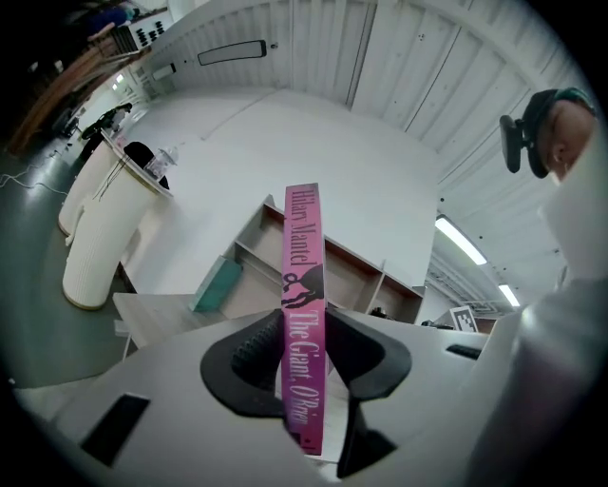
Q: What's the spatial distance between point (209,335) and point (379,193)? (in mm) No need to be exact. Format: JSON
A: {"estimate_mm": 456}
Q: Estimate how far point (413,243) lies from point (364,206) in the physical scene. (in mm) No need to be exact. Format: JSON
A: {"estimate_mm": 176}
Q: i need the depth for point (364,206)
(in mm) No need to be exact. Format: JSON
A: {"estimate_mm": 358}
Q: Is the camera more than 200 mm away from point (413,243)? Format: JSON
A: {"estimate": true}
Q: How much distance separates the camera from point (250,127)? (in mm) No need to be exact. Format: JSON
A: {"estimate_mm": 414}
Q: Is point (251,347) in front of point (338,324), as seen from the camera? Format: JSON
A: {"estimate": true}
